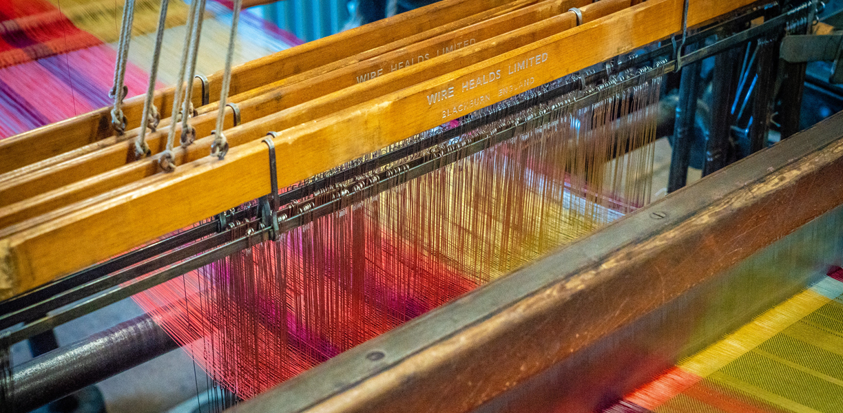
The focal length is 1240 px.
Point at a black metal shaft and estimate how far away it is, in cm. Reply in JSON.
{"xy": [684, 124], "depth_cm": 138.1}
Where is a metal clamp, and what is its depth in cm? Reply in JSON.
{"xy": [272, 196], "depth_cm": 90.9}
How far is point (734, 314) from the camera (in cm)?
108.8
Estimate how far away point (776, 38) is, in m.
1.250
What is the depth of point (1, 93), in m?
1.333
